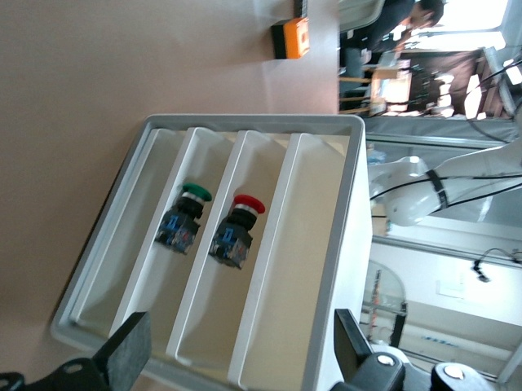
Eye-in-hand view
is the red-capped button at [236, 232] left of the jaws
Yes
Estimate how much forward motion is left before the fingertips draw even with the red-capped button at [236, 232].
The red-capped button at [236, 232]: 17.3 centimeters.
